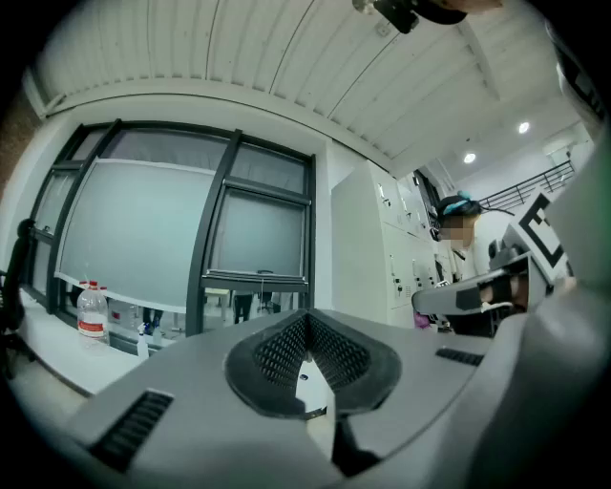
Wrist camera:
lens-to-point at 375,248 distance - 27.1 inches
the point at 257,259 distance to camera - 45.5 inches
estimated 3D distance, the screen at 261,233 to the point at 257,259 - 9.0 inches
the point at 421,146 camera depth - 60.3 inches
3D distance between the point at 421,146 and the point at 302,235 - 86.1 inches
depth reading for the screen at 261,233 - 48.0 inches
